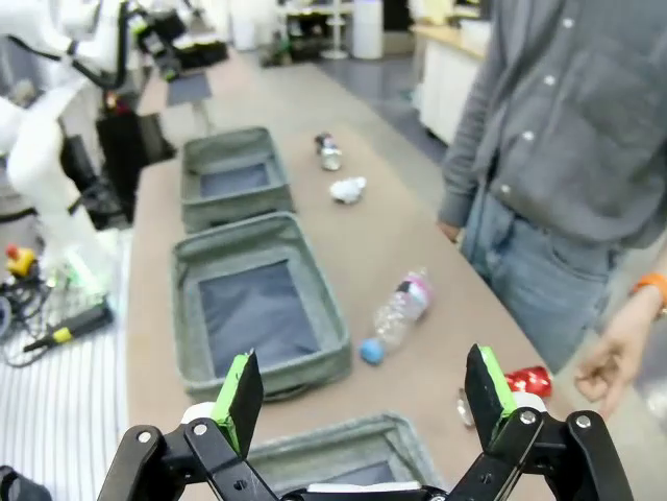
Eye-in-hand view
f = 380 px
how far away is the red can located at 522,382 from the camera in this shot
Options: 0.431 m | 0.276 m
0.431 m
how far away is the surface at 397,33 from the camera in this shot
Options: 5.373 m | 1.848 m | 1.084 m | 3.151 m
5.373 m
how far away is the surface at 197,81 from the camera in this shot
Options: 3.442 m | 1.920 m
1.920 m
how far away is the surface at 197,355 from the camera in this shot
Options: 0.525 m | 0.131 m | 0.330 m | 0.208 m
0.525 m
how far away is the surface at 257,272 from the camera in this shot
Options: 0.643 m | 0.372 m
0.643 m
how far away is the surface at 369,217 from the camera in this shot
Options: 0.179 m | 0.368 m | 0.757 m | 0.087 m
0.757 m
